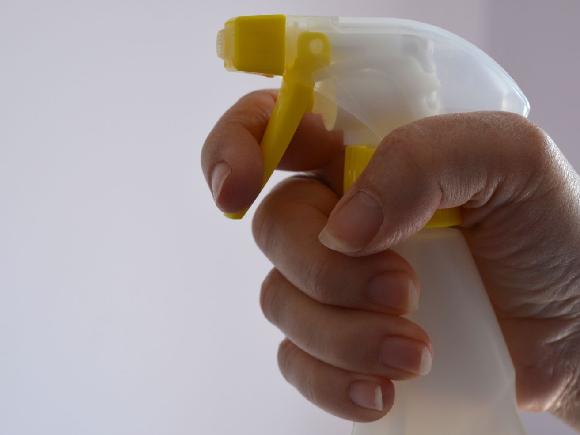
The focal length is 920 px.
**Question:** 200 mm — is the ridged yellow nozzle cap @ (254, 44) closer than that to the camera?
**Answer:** no

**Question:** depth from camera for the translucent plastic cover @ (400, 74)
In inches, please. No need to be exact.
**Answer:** 11 in

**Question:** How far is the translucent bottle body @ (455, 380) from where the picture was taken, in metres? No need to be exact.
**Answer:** 0.29 m

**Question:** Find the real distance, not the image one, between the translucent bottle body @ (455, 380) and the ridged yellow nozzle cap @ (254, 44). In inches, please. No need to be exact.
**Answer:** 5 in

